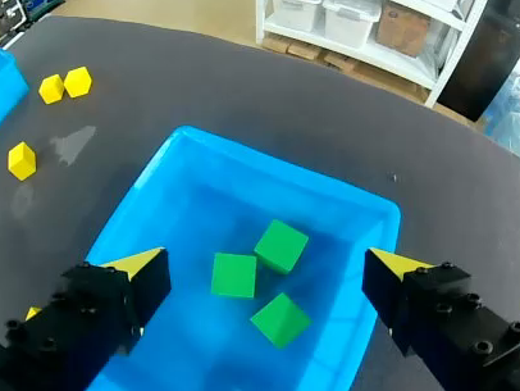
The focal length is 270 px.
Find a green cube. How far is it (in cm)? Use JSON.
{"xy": [281, 246], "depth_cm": 18.3}
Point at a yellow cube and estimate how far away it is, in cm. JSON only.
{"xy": [78, 80], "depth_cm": 29.7}
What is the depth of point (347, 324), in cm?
14.6
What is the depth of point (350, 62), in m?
1.462
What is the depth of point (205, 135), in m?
0.188
